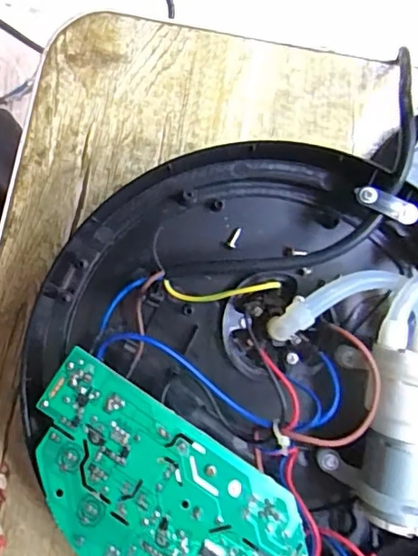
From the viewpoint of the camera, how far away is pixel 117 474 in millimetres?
254

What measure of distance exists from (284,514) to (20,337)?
15.4 cm

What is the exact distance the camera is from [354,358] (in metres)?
0.28

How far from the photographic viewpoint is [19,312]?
29.3 centimetres

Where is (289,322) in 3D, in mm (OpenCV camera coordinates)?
(36, 19, 270)

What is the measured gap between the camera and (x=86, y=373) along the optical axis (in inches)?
10.05

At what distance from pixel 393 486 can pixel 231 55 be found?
0.786 ft

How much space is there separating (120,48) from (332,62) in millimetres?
128

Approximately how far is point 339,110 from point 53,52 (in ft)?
0.57

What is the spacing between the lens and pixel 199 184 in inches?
10.82

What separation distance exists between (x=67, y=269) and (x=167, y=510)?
118 mm

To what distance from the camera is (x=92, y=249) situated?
10.52 inches

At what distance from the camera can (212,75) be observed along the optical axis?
1.064ft

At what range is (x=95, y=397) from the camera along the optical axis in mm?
255

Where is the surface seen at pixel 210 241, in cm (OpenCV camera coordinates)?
(0.0, -2.0, 28.5)

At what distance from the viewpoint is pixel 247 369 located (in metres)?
0.29

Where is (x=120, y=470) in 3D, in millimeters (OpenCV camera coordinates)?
(-41, 85, 254)

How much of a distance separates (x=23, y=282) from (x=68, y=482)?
0.11 m
